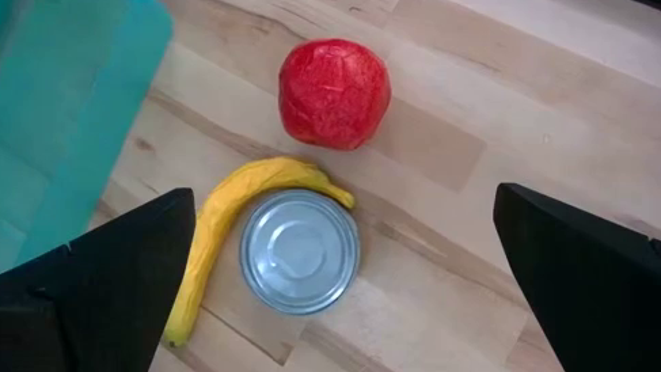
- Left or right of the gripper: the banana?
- Left
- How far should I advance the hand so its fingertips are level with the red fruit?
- 17.3 centimeters
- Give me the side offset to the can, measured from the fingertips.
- Left by 2.0 centimeters
